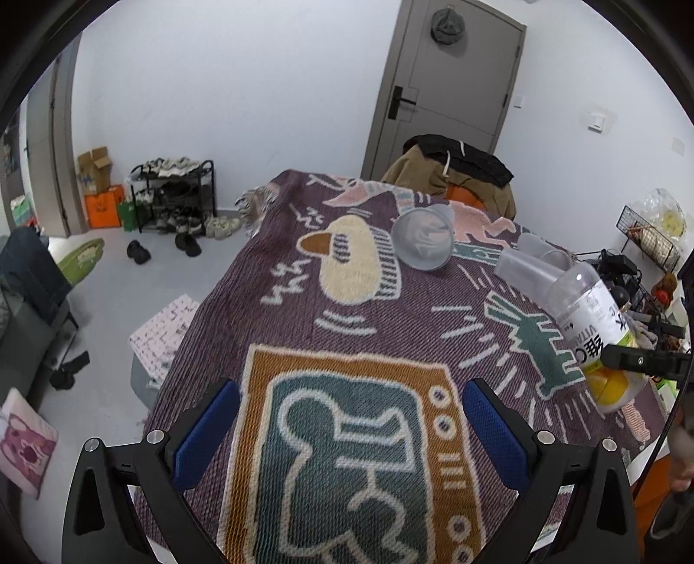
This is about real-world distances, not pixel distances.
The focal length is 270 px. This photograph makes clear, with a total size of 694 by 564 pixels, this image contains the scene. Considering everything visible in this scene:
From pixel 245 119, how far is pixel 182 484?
185.8 centimetres

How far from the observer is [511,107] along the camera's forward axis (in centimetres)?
121.1

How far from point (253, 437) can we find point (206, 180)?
1.886m

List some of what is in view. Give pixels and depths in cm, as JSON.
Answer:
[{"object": "patterned cloth", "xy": [347, 434], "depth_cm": 17.8}]

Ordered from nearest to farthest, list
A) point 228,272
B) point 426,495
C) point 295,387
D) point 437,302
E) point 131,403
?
point 426,495, point 295,387, point 228,272, point 437,302, point 131,403

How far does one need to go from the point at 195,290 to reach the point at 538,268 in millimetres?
1449

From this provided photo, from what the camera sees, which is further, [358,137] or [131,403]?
[358,137]

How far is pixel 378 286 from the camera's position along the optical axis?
1.033 feet

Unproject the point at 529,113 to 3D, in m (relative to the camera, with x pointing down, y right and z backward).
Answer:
(-1.164, 1.117, -1.059)

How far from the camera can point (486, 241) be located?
20.22 inches

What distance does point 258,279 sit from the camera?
253mm

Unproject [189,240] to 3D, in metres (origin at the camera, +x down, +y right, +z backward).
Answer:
(-0.392, -1.031, -1.468)

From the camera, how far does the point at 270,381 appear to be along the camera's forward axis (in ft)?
0.650

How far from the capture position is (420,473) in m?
0.162

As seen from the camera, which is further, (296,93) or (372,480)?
(296,93)

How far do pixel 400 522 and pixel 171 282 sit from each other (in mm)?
1550

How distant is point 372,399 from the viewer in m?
0.206

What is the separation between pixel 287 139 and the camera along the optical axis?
4.775ft
